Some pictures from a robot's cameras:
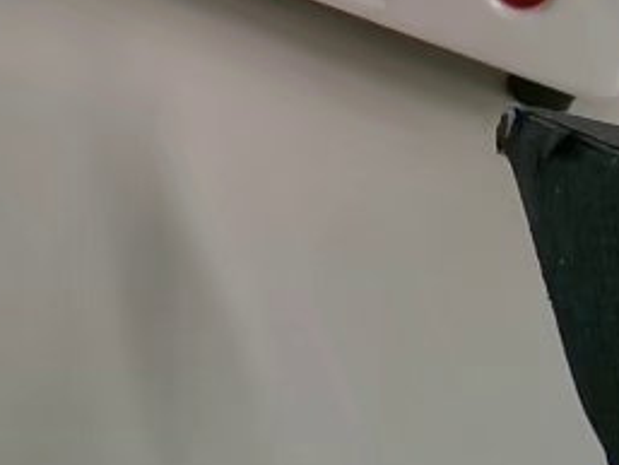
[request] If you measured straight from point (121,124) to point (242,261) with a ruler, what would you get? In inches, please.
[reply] From point (121,124) to point (242,261) it is 2.1 inches.
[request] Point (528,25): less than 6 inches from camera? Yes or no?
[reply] no
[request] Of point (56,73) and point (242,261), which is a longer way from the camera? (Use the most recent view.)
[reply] From the camera's viewpoint, the farther of point (56,73) and point (242,261) is point (56,73).
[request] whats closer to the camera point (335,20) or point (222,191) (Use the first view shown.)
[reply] Weighing point (335,20) against point (222,191) for camera distance, the nearer is point (222,191).
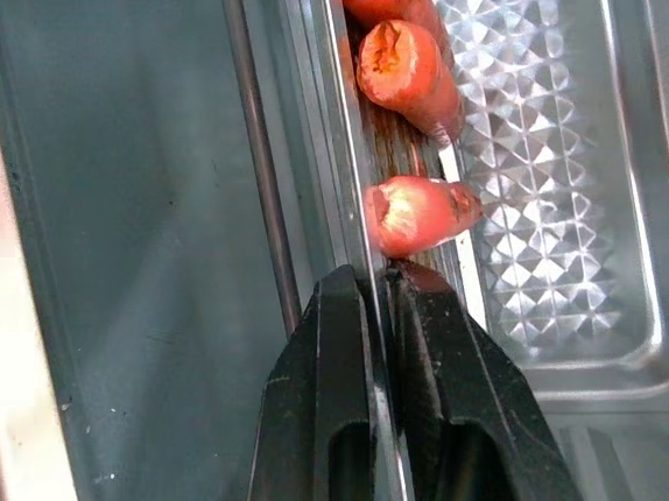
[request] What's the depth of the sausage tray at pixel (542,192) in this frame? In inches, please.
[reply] The camera is separated from the sausage tray at pixel (542,192) by 8.7 inches.
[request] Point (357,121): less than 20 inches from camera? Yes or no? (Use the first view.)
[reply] yes
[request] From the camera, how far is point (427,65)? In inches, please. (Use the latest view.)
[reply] Point (427,65) appears at a camera distance of 3.5 inches.
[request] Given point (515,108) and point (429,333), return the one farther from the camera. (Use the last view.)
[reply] As for point (515,108) and point (429,333), the farther away is point (515,108).
